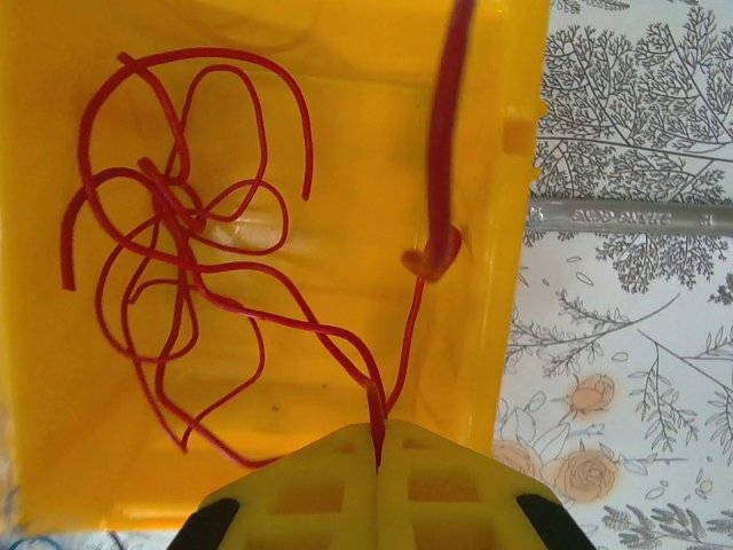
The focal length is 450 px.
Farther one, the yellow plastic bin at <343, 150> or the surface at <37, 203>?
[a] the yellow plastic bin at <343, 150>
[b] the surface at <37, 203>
[a] the yellow plastic bin at <343, 150>
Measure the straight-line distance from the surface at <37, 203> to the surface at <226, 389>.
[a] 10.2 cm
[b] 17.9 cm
[a] 10.2 cm
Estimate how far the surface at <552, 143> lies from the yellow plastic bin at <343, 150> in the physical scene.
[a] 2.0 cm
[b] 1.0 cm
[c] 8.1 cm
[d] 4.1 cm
[c] 8.1 cm
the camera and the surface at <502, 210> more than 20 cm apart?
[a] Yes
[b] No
[b] No
